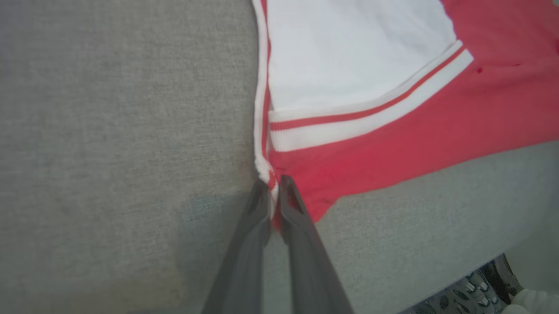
1. How far does the surface at (140, 267) lie from the point of view of this shot? (in cm) Digits only.
9.1
2. Give me the depth of the garment near (393, 131). (in cm) Digits only.
13.3
3. How far away does the surface at (292, 153) sit from the point where this was shot? (in cm) Digits only.
11.0
4. What's the distance to the surface at (305, 115) from the camera position? (in cm) Digits only.
11.5
5. which is deeper the surface at (411, 26) or the surface at (157, 141)
surface at (411, 26)
6. Tell me the distance from the viewpoint to the surface at (190, 27). (in cm) Digits only.
10.7
